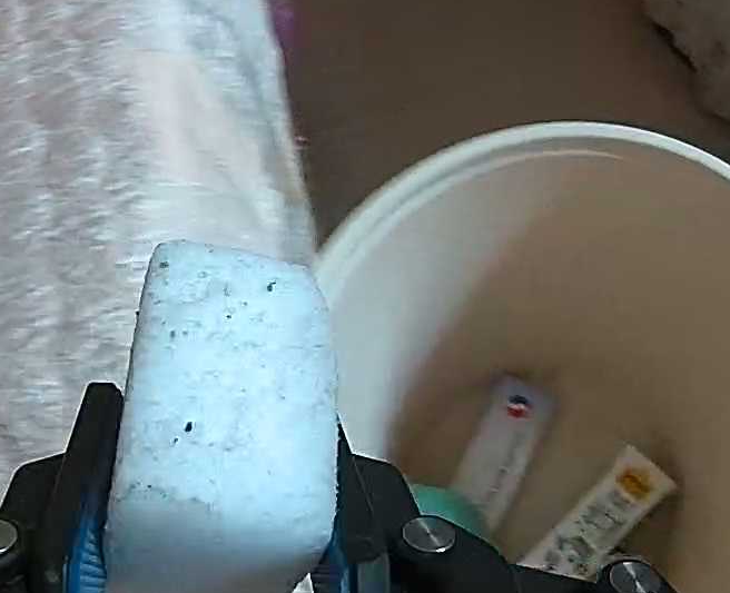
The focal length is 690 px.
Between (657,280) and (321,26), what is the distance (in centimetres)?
79.4

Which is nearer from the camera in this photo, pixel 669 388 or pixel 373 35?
pixel 669 388

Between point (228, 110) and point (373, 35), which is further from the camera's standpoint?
point (373, 35)

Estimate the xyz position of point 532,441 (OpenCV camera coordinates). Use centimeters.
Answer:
(12.3, 10.3, 47.9)

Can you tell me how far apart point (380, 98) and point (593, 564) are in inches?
26.26

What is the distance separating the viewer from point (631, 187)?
1.083 feet

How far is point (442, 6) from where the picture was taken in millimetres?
983

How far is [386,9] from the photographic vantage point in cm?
100.4

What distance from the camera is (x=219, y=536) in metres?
0.081

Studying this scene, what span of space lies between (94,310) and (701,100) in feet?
2.660

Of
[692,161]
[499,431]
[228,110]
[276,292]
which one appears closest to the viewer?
[276,292]

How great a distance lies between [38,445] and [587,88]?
32.11 inches

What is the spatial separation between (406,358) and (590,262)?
12.4cm

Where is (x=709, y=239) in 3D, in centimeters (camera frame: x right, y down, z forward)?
(18.0, -2.4, 32.2)

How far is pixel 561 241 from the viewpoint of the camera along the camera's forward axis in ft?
1.244

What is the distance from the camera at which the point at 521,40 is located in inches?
35.68

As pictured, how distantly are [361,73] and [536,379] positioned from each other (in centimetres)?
59.4

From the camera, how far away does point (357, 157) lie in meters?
0.857

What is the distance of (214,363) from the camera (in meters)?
0.093

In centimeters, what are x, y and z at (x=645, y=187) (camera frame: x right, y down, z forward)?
(14.5, -5.1, 32.6)

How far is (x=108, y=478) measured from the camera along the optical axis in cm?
9.0

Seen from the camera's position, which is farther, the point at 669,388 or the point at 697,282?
the point at 669,388

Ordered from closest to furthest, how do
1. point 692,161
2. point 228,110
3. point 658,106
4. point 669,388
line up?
point 692,161, point 228,110, point 669,388, point 658,106
